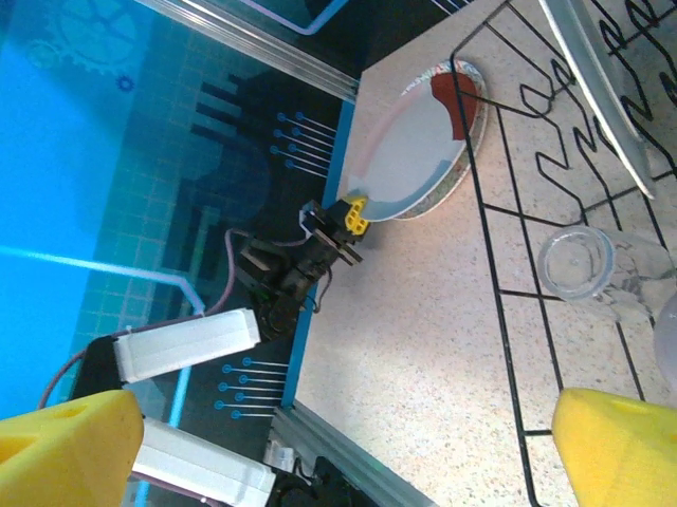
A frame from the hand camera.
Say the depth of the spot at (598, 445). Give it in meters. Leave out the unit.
0.079
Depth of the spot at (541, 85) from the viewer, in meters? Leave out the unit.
0.487
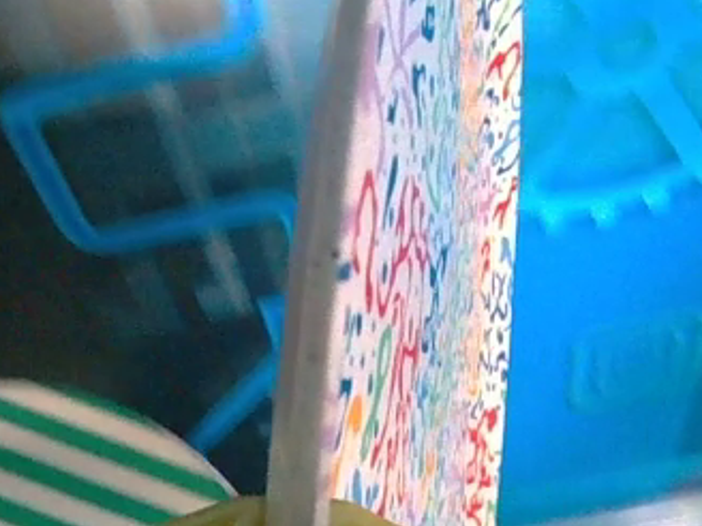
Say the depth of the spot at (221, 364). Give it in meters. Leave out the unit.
0.632
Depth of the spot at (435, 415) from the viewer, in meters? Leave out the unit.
0.160
